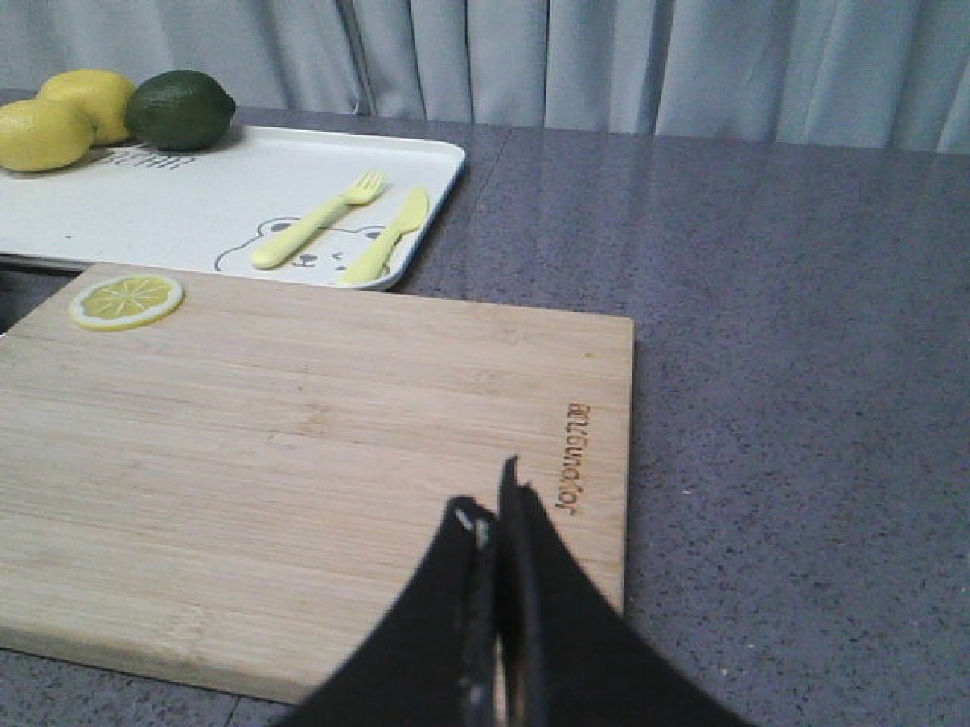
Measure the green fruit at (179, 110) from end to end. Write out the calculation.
True size ≈ 7.4 cm
Opposite edges: (161, 149), (199, 72)
Size in pixels = √((199 − 161)² + (149 − 72)²) = 86 px
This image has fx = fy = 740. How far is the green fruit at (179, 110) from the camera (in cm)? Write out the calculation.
Depth = focal length × true size ÷ size in pixels = 740 × 7.4 ÷ 86 = 63.7 cm
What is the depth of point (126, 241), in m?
0.51
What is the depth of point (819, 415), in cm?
37.4
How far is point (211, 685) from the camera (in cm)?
25.0
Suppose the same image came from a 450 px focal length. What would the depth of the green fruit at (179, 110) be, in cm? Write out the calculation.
Depth = focal length × true size ÷ size in pixels = 450 × 7.4 ÷ 86 = 38.7 cm
